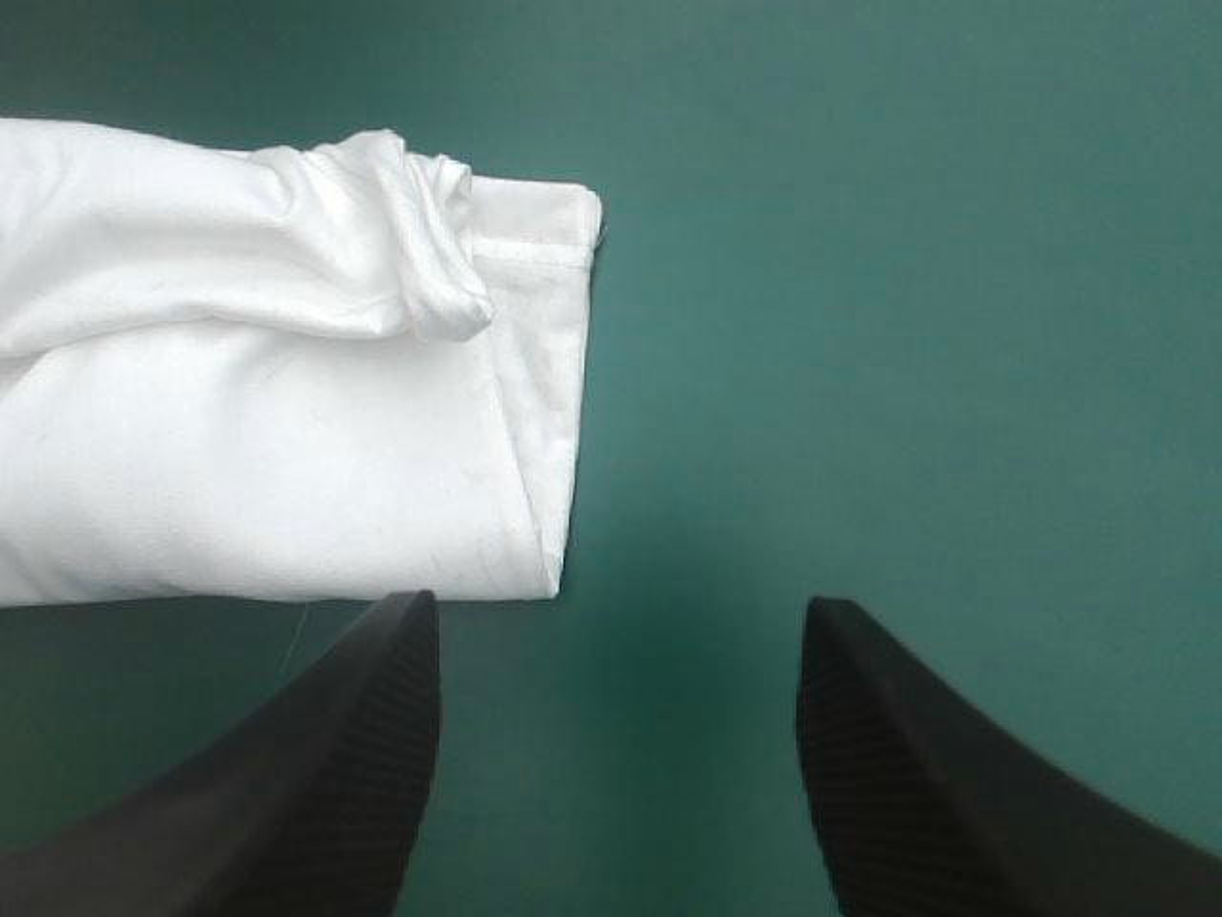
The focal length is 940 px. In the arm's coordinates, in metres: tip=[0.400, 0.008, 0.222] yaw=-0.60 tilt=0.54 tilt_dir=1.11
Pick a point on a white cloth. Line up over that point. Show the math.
White cloth: pixel (291, 367)
Where the gripper would land: (651, 619)
Offset right in the image ≈ -0.106 m
Offset up in the image ≈ 0.070 m
Image right, in the arm's axes = (cos(yaw), sin(yaw)) = (cos(-0.60), sin(-0.60)) = (0.825, -0.565)
Image up, in the arm's axes = (-sin(yaw), cos(yaw)) = (0.565, 0.825)
Move = offset right × image right + offset up × image up = -0.106 × (0.825, -0.565) + 0.070 × (0.565, 0.825) = (-0.048, 0.118) m
New position = tip + move = (0.400, 0.008) + (-0.048, 0.118) = (0.352, 0.126) m
Length of the move = √((-0.048)² + 0.118²) = 0.127 m
Lined up before the move (within 0.02 m)? 0.127 ≥ 0.02, so no
